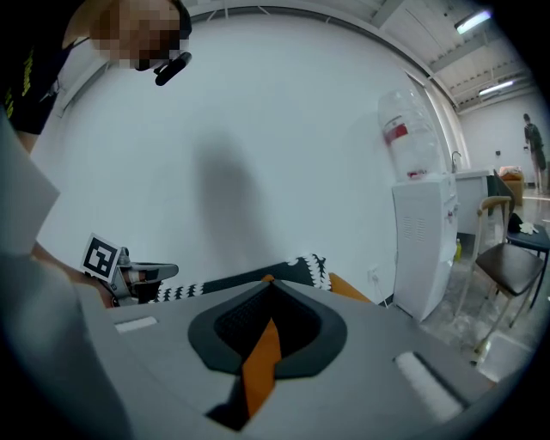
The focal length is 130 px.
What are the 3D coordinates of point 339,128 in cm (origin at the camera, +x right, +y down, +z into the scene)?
(30.9, -43.3, 50.2)

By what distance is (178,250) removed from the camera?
448 mm

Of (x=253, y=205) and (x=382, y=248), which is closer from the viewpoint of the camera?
(x=253, y=205)

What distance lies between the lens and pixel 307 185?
50.0 centimetres

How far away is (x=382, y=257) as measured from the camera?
22.95 inches

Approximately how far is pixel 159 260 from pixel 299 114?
889 millimetres

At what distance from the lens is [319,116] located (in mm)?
486

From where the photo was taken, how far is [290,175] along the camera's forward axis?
1.604 feet

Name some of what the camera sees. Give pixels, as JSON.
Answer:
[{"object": "white water dispenser", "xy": [426, 248]}]

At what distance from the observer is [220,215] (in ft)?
1.522

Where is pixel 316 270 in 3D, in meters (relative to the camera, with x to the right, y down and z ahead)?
(0.160, 0.194, 0.460)

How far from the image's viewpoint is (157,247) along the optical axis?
434mm

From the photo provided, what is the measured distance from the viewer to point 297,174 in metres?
0.492

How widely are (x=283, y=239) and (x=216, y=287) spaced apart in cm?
32.6

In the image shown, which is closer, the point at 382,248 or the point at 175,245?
the point at 175,245

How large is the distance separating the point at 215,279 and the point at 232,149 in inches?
20.78

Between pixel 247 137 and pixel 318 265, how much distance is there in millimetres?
578
